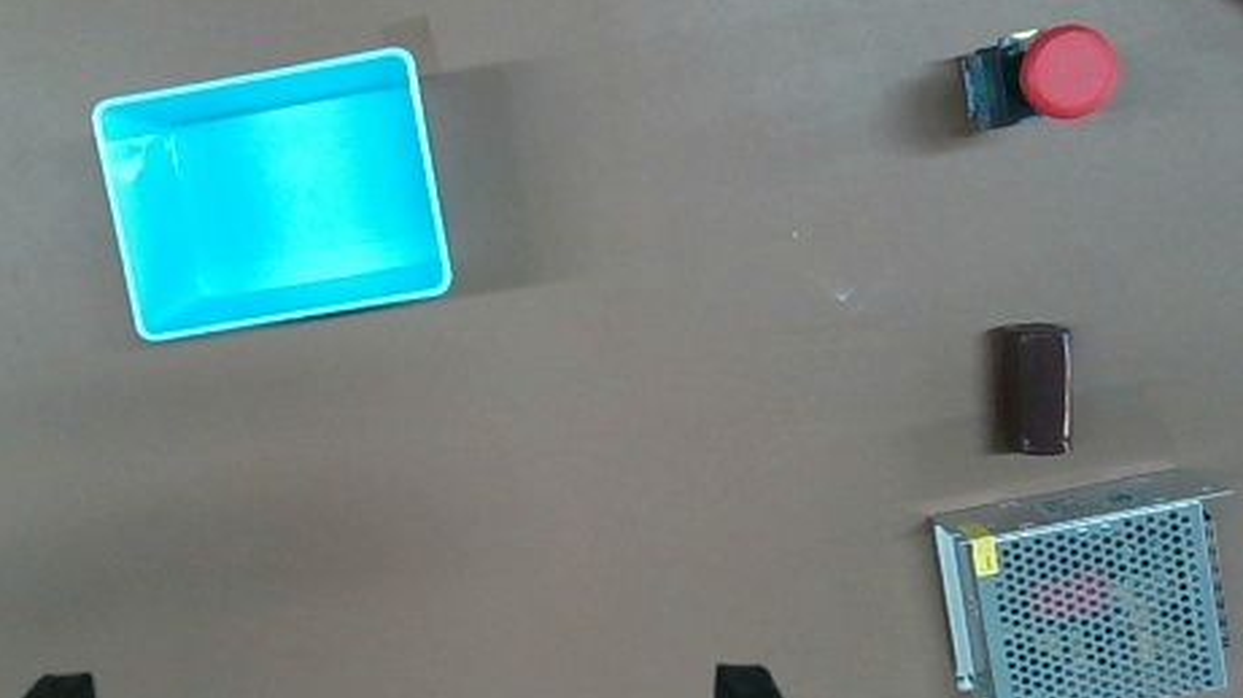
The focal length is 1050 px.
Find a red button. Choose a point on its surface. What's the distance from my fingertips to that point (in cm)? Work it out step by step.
Where the fingertips would meet: at (412, 694), depth ≈ 16.4 cm
Red button: at (1071, 66), depth ≈ 43.2 cm
Ahead = object depth − fingertip depth = 43.2 − 16.4 = 26.8 cm
Right of the fingertips ≈ 25.8 cm
Down from the fingertips ≈ -16.0 cm
Distance = √(ahead² + right² + down²) = √(26.8² + 25.8² + (-16.0)²) = 40.5 cm
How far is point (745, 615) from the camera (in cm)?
54.3
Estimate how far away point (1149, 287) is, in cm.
51.3
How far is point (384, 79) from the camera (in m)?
0.489
